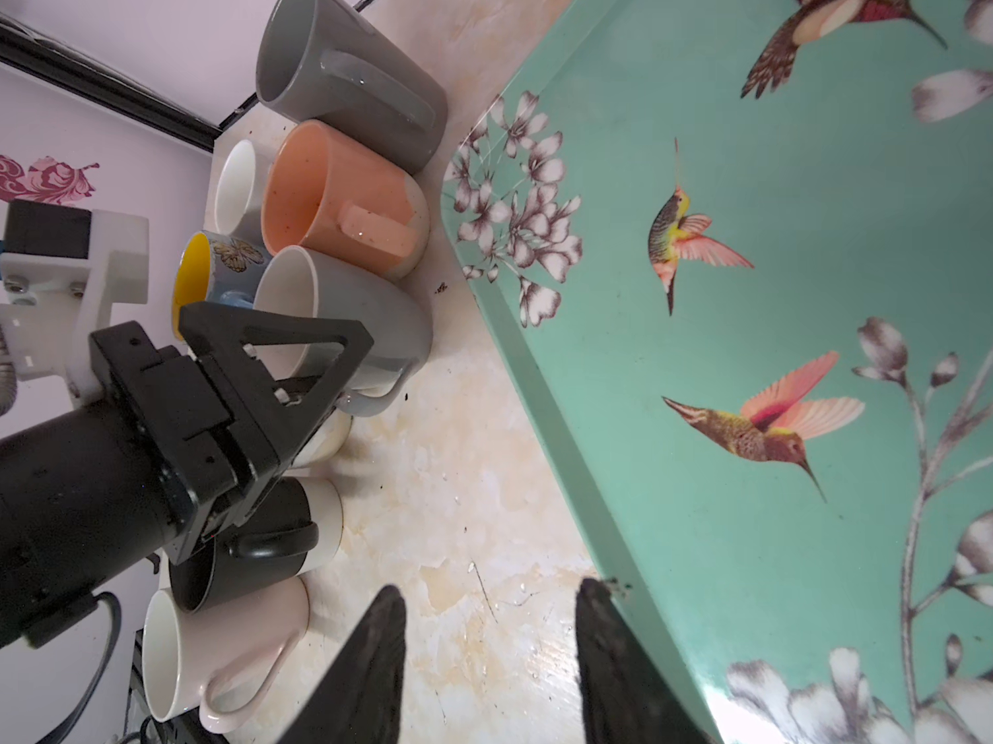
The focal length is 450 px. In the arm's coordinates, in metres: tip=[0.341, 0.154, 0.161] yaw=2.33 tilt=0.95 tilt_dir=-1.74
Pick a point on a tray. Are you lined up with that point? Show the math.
Tray: pixel (902, 617)
Where the gripper would land, going straight down: (684, 531)
Offset right in the image: about 0.070 m
Offset up in the image: about -0.021 m
Image right, in the arm's axes = (cos(yaw), sin(yaw)) = (cos(2.33), sin(2.33)) = (-0.688, 0.725)
Image up, in the arm's axes = (-sin(yaw), cos(yaw)) = (-0.725, -0.688)
Move = offset right * image right + offset up * image up = 0.070 * (-0.688, 0.725) + (-0.021) * (-0.725, -0.688) = (-0.033, 0.065) m
Goal = tip + move = (0.341, 0.154) + (-0.033, 0.065) = (0.308, 0.219) m
Length of the move = sqrt((-0.033)^2 + 0.065^2) = 0.073 m
Lined up (within 0.02 m)? 0.073 >= 0.02, so no
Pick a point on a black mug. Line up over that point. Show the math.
Black mug: pixel (286, 541)
Where the gripper would land, going straight down: (684, 531)
Offset right in the image: about -0.237 m
Offset up in the image: about -0.017 m
Image right, in the arm's axes = (cos(yaw), sin(yaw)) = (cos(2.33), sin(2.33)) = (-0.688, 0.725)
Image up, in the arm's axes = (-sin(yaw), cos(yaw)) = (-0.725, -0.688)
Move = offset right * image right + offset up * image up = -0.237 * (-0.688, 0.725) + (-0.017) * (-0.725, -0.688) = (0.175, -0.160) m
Goal = tip + move = (0.341, 0.154) + (0.175, -0.160) = (0.516, -0.006) m
Length of the move = sqrt(0.175^2 + (-0.160)^2) = 0.237 m
Already lined up (within 0.02 m)? 0.237 >= 0.02, so no
